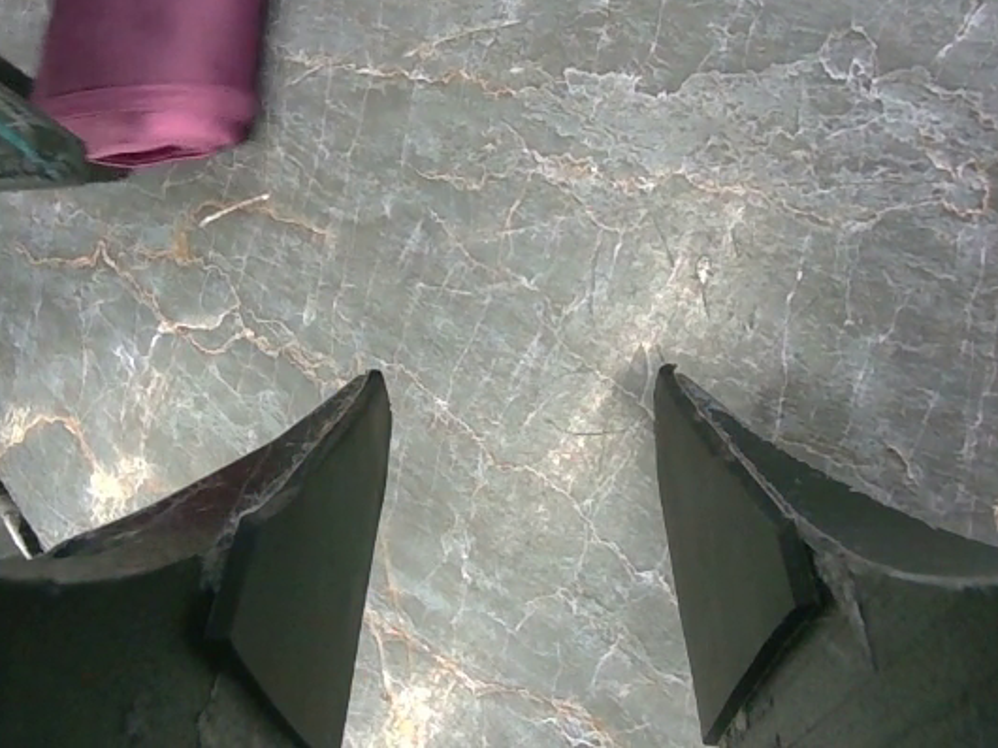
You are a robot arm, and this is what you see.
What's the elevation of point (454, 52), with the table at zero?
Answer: about 0 millimetres
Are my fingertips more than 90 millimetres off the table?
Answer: no
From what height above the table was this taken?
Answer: about 172 millimetres
